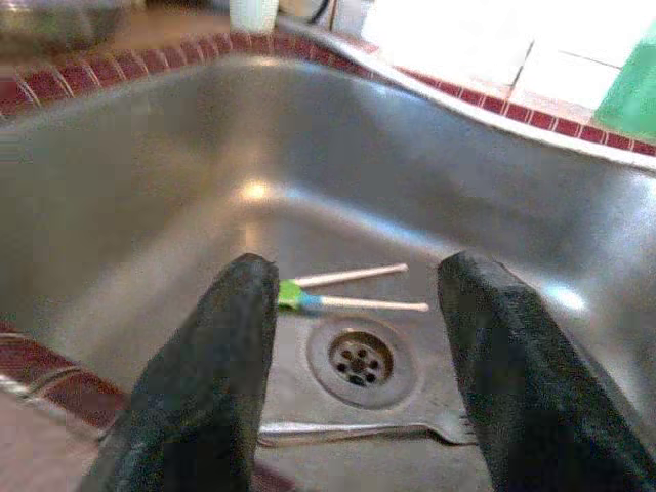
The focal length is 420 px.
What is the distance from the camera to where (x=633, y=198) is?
0.30m

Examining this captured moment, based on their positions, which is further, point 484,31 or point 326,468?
point 484,31

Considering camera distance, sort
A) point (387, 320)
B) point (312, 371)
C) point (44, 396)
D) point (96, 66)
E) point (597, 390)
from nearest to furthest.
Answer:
point (597, 390) < point (44, 396) < point (96, 66) < point (312, 371) < point (387, 320)

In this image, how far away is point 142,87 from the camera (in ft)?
0.86

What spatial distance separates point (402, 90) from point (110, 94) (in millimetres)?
214

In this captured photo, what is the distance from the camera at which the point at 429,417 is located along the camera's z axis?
0.28 metres

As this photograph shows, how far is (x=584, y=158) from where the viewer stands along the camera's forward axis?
0.30m

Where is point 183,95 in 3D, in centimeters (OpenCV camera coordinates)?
(-10.4, -10.5, 29.8)

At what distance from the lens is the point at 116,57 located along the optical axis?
9.81 inches

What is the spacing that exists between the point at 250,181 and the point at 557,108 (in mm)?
275

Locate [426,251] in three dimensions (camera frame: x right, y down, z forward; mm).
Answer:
(92, 9, 386)

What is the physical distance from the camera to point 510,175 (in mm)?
331

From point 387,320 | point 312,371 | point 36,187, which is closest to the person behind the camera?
point 36,187

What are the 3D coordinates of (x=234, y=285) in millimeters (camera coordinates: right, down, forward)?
(-18, 8, 81)

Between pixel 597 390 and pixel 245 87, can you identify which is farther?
pixel 245 87

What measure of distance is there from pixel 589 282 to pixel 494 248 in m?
0.08

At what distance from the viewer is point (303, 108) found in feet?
1.19

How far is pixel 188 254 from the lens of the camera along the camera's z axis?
333mm

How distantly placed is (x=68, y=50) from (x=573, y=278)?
0.40m

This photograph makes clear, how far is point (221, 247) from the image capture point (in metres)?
0.36

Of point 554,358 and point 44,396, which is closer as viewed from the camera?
point 554,358

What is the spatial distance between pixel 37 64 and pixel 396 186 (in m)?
0.27

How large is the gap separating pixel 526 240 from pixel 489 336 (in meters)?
0.32
